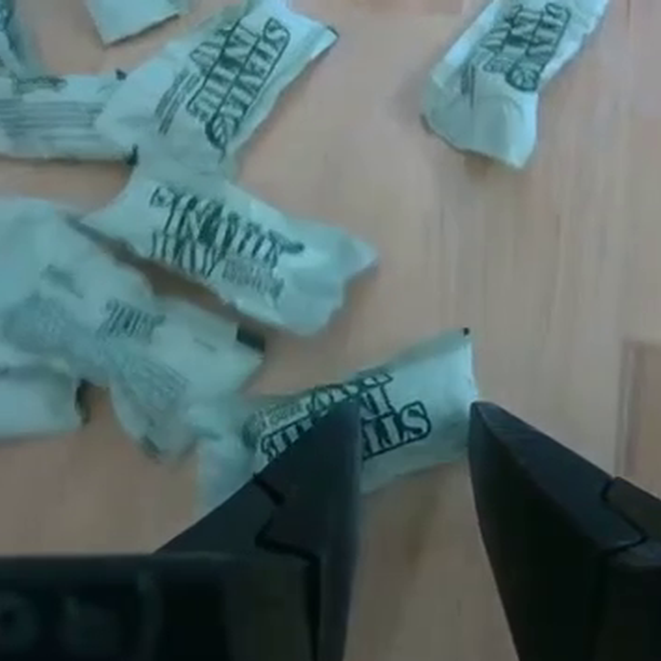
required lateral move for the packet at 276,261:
left
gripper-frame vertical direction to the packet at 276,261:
up
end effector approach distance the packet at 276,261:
2 centimetres
